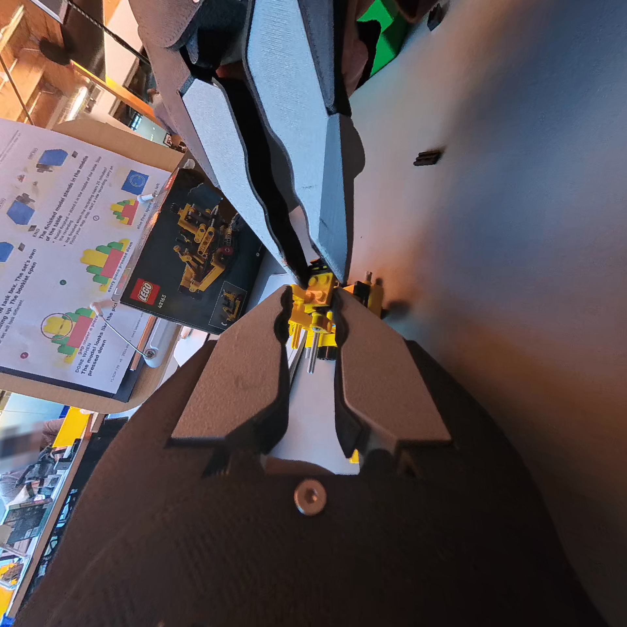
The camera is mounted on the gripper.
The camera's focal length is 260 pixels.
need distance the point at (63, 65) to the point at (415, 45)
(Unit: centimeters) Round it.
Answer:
That's roughly 720 cm.
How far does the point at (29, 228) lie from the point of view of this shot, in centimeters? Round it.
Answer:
The camera is 31 cm from the point at (29, 228).
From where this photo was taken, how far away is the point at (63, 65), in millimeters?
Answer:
About 4439 mm.
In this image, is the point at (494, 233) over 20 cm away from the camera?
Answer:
nope
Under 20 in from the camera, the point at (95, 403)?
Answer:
yep
